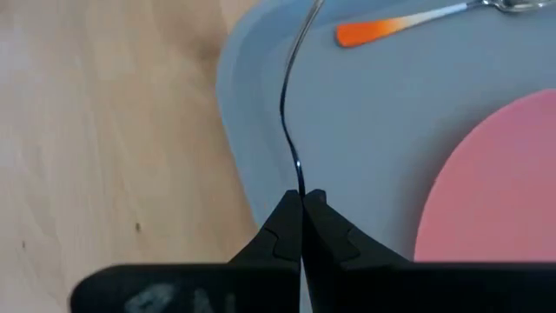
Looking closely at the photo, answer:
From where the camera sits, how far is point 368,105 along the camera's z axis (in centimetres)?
19.4

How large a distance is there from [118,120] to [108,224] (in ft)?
0.230

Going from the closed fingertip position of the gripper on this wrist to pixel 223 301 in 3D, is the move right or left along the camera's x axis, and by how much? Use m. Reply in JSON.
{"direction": "left", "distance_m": 0.017}

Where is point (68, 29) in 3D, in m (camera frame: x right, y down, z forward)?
(-0.151, -0.093, 0.201)

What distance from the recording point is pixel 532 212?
17.8 centimetres

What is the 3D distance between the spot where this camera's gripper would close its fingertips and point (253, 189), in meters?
0.070

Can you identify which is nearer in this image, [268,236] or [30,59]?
[268,236]

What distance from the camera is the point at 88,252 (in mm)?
178

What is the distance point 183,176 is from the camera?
18.6 centimetres

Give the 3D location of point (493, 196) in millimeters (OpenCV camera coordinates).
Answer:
(139, 25, 177)

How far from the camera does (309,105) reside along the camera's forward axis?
0.193 meters

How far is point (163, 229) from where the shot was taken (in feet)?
0.593

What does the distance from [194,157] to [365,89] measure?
12.7 centimetres

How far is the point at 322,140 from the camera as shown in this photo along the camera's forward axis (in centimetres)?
19.0

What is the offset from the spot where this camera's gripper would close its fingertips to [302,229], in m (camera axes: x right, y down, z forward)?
(-0.003, 0.001, -0.032)

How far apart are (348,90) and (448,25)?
0.093 m

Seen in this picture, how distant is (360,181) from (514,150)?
0.101 metres

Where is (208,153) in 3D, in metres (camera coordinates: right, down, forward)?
(-0.046, -0.002, 0.189)

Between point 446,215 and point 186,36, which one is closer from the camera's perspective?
point 446,215

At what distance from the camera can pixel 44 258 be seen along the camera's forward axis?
0.580 ft

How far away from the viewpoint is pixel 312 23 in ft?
0.650

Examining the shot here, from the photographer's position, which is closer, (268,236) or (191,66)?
(268,236)

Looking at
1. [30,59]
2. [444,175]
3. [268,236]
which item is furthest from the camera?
[30,59]

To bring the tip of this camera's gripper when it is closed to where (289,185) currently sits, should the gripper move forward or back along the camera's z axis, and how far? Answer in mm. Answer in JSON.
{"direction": "forward", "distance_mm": 76}

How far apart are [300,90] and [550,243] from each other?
7.40 inches

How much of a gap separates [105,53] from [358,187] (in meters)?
0.201

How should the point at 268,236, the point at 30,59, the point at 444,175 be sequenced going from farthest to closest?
the point at 30,59 → the point at 444,175 → the point at 268,236
